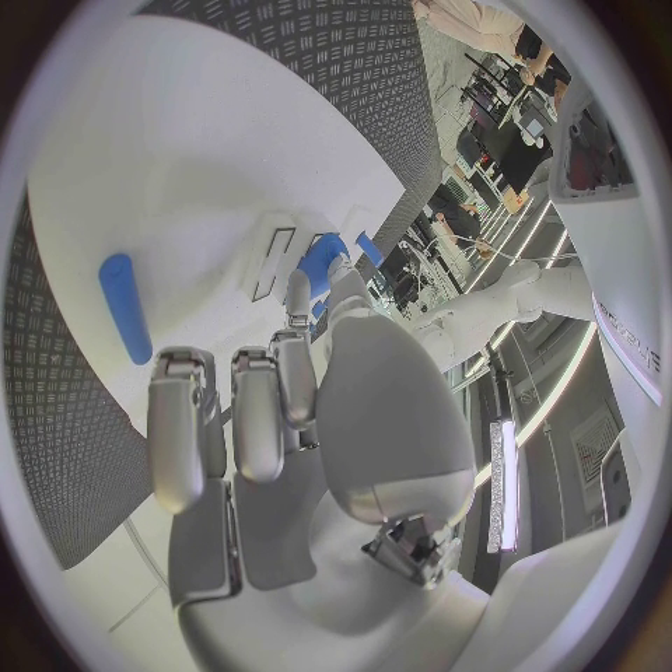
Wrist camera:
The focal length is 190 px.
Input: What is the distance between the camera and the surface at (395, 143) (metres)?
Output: Close to 0.146 m.
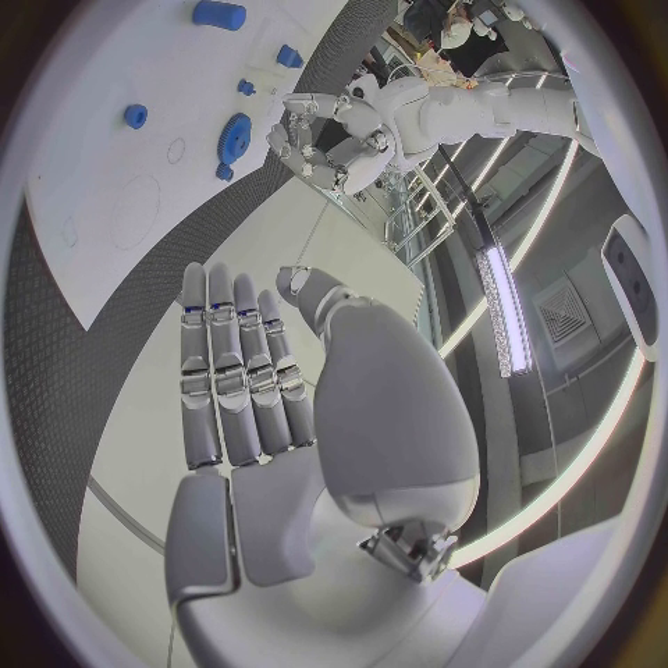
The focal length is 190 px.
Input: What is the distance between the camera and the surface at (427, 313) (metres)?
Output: Close to 2.084 m.
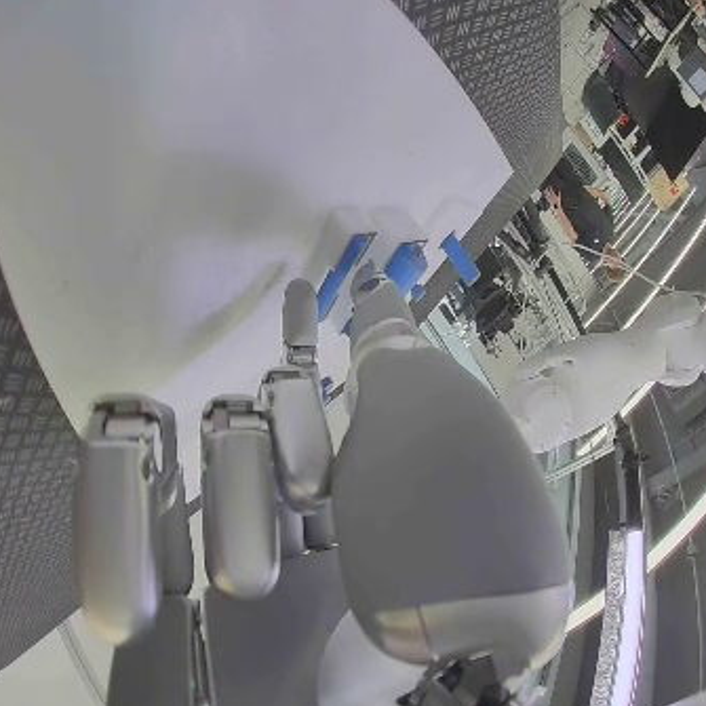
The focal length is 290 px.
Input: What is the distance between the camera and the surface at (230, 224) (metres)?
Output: Close to 0.079 m.
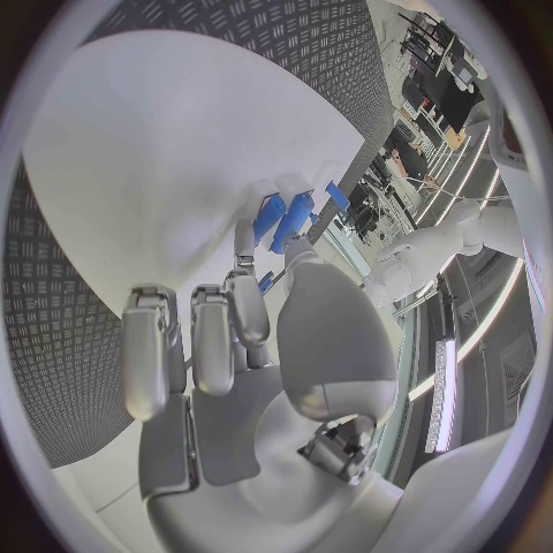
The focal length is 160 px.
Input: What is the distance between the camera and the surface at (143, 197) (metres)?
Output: Close to 0.050 m.
